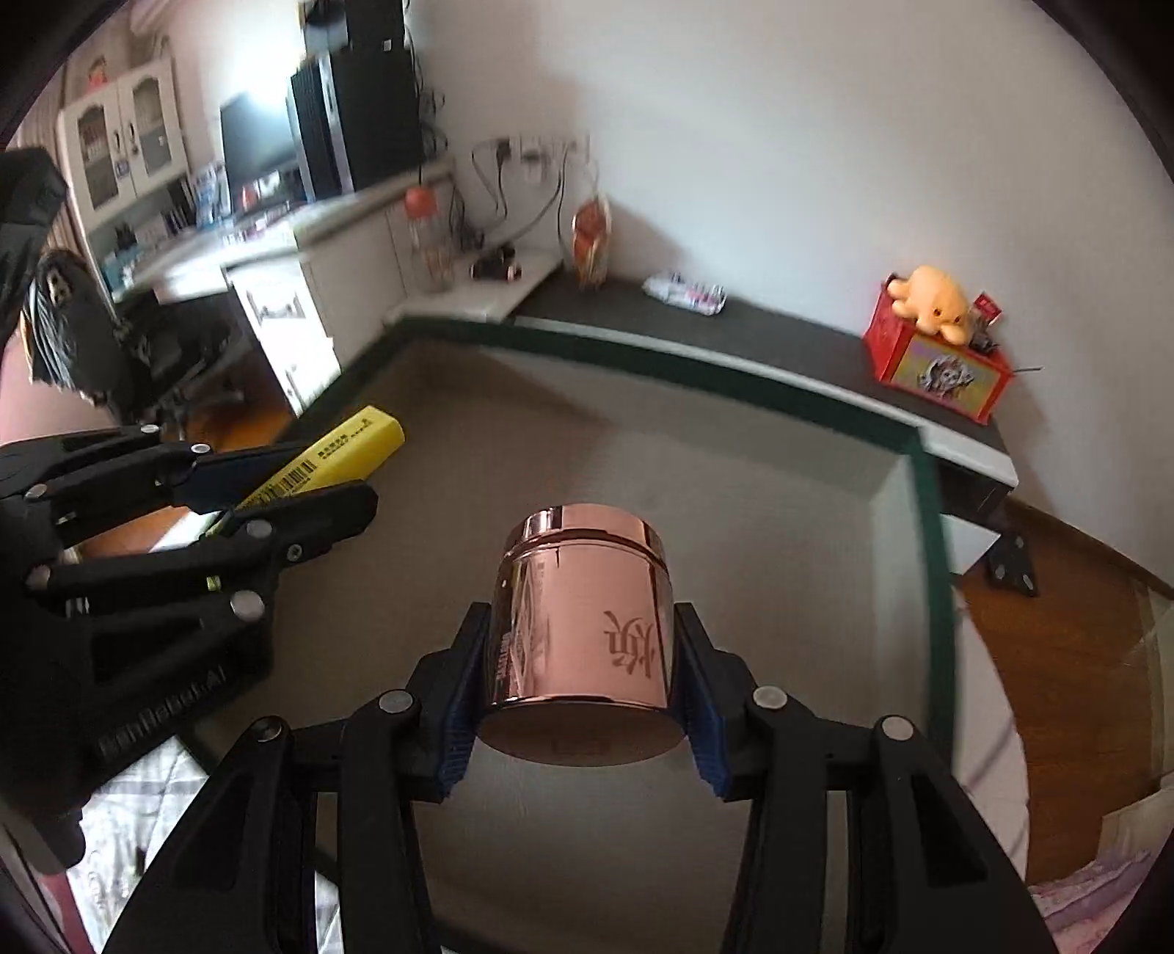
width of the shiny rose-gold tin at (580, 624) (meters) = 0.040
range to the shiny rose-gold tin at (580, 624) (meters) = 0.087
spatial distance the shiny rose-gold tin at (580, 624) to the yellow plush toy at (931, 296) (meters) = 0.984
